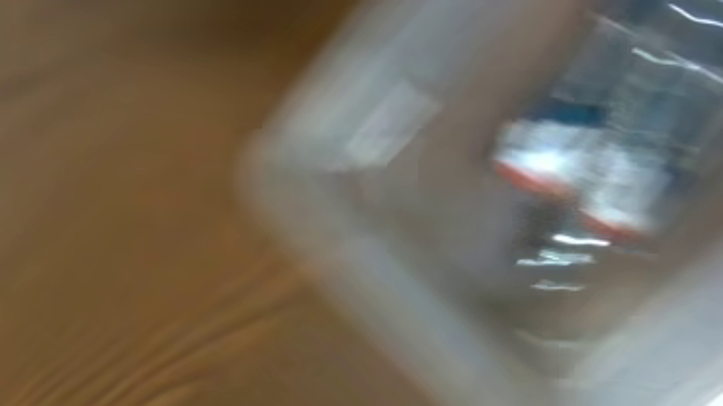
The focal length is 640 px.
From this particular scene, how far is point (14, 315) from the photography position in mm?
418

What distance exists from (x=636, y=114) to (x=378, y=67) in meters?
0.131

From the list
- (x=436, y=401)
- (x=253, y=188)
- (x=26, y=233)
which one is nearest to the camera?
(x=436, y=401)

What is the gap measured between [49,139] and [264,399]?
0.228 meters

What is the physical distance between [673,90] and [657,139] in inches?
0.94

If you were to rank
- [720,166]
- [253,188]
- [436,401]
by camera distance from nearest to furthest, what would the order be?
[720,166] < [436,401] < [253,188]

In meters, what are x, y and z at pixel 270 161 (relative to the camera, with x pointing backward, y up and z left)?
(-0.375, 0.025, 0.055)

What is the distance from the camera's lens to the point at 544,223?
13.41 inches

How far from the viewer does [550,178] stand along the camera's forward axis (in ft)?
1.117

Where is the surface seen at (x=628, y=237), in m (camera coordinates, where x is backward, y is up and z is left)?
(-0.332, -0.017, -0.128)

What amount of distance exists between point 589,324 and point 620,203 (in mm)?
62

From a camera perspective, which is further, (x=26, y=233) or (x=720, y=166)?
(x=26, y=233)

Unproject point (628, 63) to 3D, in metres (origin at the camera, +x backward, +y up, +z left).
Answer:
(-0.334, 0.068, -0.127)

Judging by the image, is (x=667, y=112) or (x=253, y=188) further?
(x=253, y=188)

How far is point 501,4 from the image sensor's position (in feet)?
1.138

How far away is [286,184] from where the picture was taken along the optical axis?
14.69 inches

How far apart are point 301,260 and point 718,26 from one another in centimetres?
23.5

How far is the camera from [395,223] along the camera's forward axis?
1.174 feet

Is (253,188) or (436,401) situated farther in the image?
(253,188)

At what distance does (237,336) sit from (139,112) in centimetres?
15.7

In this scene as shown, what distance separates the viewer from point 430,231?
1.161 ft

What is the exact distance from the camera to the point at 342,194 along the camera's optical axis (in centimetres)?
36.5

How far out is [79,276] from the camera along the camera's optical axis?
0.405 m
